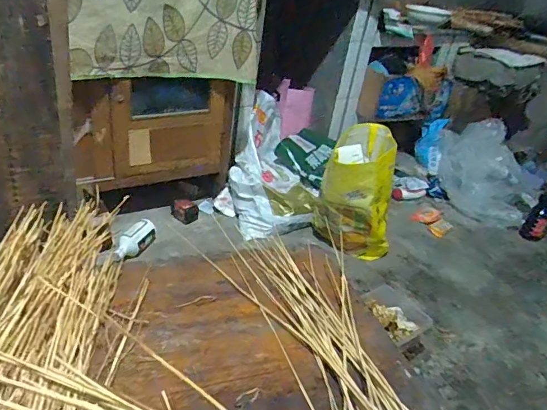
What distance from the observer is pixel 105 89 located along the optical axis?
47.81 inches

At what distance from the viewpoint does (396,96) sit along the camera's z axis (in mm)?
1927

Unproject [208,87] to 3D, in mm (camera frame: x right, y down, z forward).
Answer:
(-212, -381, 1388)

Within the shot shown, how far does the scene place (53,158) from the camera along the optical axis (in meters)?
1.000

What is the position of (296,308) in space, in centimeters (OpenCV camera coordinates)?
(4.4, 20.3, 83.9)

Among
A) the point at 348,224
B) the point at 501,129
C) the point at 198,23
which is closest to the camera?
the point at 198,23

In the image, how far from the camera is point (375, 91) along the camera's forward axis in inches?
77.74

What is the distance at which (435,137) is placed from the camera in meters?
2.127

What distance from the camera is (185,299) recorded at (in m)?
0.822

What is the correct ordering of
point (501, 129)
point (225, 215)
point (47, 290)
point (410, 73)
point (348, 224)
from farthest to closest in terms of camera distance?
point (501, 129), point (410, 73), point (225, 215), point (348, 224), point (47, 290)

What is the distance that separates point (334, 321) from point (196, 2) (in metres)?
0.956

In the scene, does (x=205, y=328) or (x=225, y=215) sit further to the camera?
(x=225, y=215)

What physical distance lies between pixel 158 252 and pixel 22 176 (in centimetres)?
51.0

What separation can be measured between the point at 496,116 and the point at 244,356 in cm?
182.2

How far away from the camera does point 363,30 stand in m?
1.795

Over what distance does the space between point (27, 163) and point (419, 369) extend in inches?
43.44

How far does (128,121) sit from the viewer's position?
129.9 cm

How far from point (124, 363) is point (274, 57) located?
160.0 cm

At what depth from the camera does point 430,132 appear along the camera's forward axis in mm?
2127

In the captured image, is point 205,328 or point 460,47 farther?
point 460,47

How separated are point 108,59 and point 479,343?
1343mm

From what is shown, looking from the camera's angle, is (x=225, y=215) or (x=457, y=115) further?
(x=457, y=115)

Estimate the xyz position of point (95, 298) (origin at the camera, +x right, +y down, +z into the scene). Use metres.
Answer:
(-0.325, 0.171, 0.756)
